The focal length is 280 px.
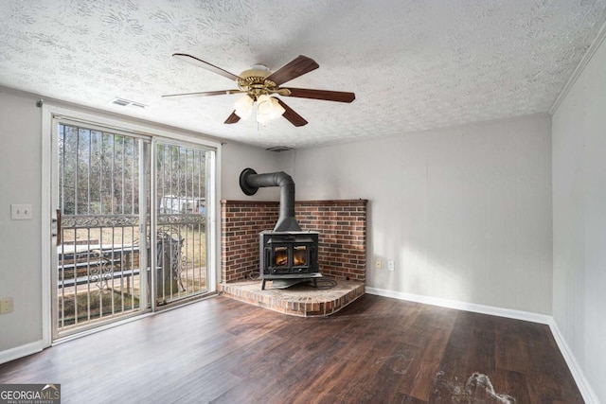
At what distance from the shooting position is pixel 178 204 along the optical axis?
3.69 metres

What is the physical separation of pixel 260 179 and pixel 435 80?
2.78 metres

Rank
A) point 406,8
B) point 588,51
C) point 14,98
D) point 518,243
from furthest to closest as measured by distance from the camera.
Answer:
point 518,243
point 14,98
point 588,51
point 406,8

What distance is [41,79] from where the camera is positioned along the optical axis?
219 cm

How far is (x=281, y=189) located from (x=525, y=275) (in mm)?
3117

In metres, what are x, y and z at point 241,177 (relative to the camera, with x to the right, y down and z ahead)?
(-0.96, -0.39, 4.43)

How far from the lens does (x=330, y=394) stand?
1.90 m

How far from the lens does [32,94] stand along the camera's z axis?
2.46 meters

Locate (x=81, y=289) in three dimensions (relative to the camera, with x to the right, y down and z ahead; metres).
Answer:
(-2.28, 0.91, 2.90)

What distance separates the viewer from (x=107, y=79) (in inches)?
86.6

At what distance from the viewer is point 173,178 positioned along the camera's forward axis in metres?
3.64

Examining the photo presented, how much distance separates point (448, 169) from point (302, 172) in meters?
2.25

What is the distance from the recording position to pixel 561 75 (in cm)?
211

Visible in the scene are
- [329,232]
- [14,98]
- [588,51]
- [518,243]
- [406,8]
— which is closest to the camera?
[406,8]

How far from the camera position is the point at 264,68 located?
6.16 feet

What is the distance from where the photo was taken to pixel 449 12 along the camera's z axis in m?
1.44

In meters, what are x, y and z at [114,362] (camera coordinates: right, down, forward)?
(-1.53, 1.30, 2.27)

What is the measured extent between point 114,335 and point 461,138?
4411 mm

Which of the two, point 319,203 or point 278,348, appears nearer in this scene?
point 278,348

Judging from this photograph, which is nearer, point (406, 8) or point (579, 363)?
point (406, 8)

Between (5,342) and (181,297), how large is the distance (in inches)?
64.2

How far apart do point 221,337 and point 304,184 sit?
9.07 feet

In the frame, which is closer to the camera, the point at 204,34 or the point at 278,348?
the point at 204,34
